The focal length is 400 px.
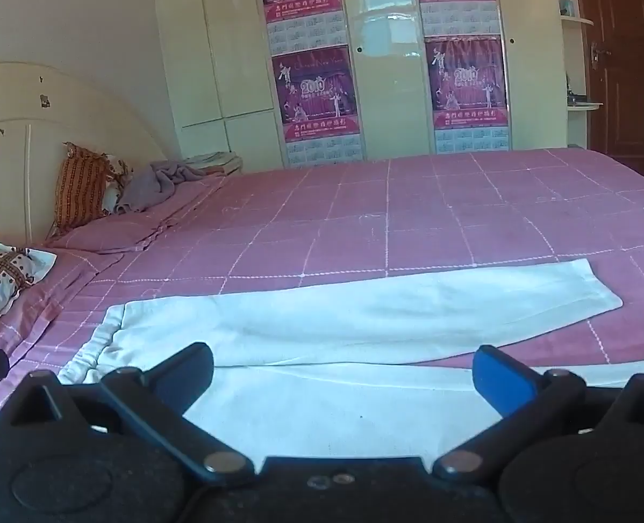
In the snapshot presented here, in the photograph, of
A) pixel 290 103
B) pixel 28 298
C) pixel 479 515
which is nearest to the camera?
pixel 479 515

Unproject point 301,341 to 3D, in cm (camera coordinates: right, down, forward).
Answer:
(-2.8, 10.8, 53.3)

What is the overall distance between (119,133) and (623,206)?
5.921 ft

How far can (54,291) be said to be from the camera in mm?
791

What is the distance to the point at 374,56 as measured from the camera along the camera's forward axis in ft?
5.762

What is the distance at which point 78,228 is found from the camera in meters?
1.096

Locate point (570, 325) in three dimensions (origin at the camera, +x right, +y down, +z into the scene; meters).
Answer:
(0.341, 0.090, 0.472)

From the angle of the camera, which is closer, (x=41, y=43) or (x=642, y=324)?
(x=642, y=324)

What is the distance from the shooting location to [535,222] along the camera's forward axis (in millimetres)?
762

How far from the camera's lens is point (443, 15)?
1.605m

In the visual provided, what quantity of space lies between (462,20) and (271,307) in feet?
5.728

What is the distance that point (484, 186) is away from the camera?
103.3 centimetres

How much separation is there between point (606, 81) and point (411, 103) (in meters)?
1.494

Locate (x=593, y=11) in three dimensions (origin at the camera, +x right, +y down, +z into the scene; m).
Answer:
(1.717, -1.616, 1.747)

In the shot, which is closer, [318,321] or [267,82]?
[318,321]

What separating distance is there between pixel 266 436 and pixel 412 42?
6.116 ft

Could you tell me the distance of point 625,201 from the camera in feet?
2.472

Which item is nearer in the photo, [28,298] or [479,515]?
[479,515]

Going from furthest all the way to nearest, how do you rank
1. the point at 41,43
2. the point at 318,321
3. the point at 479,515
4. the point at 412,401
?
the point at 41,43
the point at 318,321
the point at 412,401
the point at 479,515

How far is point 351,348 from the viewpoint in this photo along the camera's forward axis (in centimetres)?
50.7

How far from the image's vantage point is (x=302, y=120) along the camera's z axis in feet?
6.422

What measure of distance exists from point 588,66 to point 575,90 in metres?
0.203

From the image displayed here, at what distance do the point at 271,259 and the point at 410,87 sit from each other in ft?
4.647
